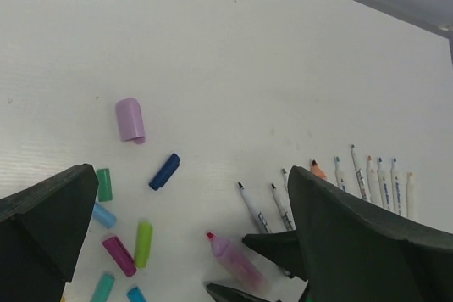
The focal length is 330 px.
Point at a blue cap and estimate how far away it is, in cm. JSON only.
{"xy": [172, 164], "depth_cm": 34.1}
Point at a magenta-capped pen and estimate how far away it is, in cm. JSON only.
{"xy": [229, 256], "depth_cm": 35.4}
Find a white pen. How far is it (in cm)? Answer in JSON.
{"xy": [360, 176], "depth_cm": 49.1}
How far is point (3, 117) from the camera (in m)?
0.282
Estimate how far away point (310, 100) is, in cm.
46.9
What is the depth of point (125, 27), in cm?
35.1
